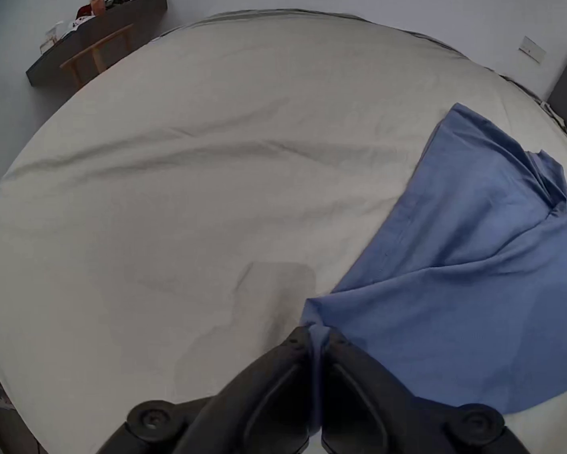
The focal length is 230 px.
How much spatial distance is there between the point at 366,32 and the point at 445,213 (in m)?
0.770

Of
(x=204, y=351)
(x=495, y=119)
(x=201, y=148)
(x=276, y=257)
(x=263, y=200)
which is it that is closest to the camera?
(x=204, y=351)

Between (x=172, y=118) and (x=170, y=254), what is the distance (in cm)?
19.6

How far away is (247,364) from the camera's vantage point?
123 millimetres

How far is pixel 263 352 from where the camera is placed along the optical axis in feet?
0.416

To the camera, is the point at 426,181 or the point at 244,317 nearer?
the point at 244,317

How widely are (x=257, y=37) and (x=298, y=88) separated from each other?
1.186 ft

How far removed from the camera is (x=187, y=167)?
20.6 centimetres

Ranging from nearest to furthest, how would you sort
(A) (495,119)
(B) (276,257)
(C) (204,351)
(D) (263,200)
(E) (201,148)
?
(C) (204,351) < (B) (276,257) < (D) (263,200) < (E) (201,148) < (A) (495,119)

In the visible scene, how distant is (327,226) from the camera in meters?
0.170

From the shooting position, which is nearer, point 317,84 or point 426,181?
point 426,181

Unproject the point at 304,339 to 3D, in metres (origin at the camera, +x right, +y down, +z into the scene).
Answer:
(0.008, 0.051, 0.094)

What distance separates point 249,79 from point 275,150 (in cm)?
18.6

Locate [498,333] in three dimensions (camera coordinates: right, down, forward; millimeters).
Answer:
(172, 89, 115)

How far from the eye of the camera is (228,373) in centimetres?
12.0

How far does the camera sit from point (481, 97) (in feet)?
1.138

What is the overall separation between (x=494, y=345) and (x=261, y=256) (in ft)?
0.660

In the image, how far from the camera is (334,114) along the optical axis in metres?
0.250

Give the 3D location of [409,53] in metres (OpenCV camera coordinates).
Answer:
(0.337, -0.504, 0.459)

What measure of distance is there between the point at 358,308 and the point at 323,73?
361 millimetres

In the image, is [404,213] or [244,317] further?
[404,213]

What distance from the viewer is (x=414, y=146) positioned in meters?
0.223

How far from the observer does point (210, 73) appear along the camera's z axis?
33.4 centimetres
